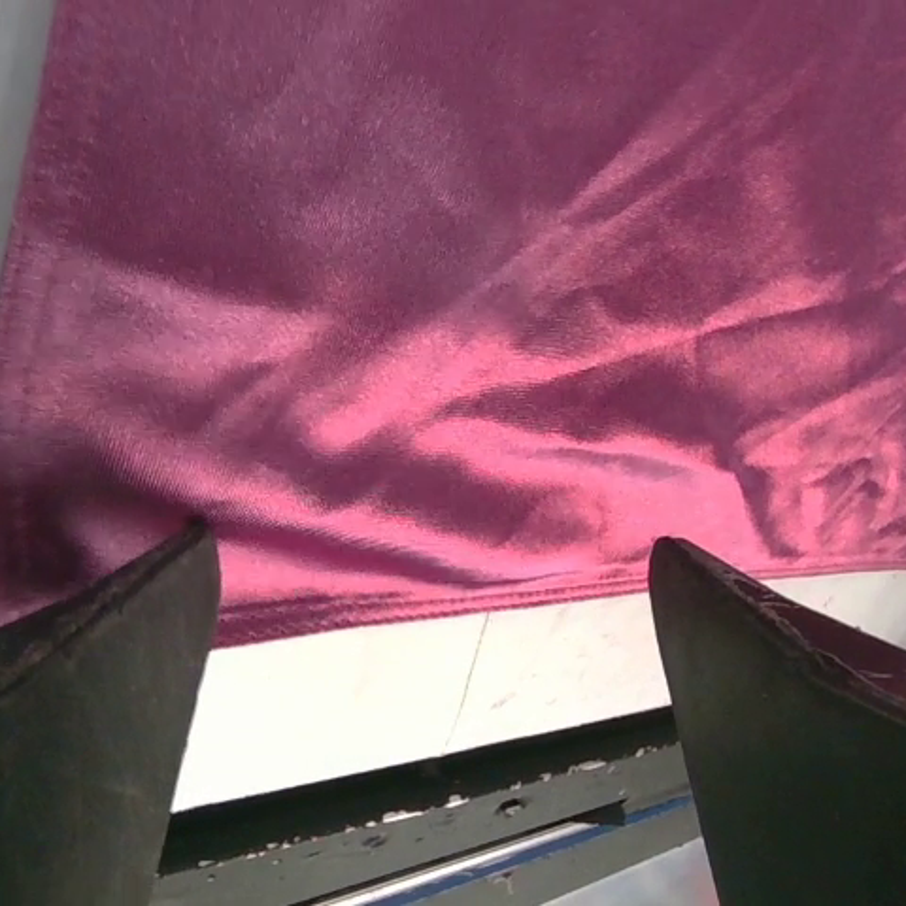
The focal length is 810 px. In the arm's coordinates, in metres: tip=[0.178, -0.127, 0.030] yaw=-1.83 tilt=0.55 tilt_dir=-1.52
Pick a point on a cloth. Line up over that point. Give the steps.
Cloth: pixel (516, 284)
Going straight down, the gripper lands at: (367, 477)
Offset right in the image ≈ 0.033 m
Offset up in the image ≈ 0.035 m
Image right, in the arm's axes = (cos(yaw), sin(yaw)) = (cos(-1.83), sin(-1.83)) = (-0.256, -0.967)
Image up, in the arm's axes = (-sin(yaw), cos(yaw)) = (0.967, -0.256)
Move = offset right * image right + offset up * image up = 0.033 * (-0.256, -0.967) + 0.035 * (0.967, -0.256) = (0.025, -0.041) m
Goal = tip + move = (0.178, -0.127) + (0.025, -0.041) = (0.203, -0.168) m
Length of the move = sqrt(0.025^2 + (-0.041)^2) = 0.048 m
Lined up before the move (within 0.02 m)? 0.048 >= 0.02, so no
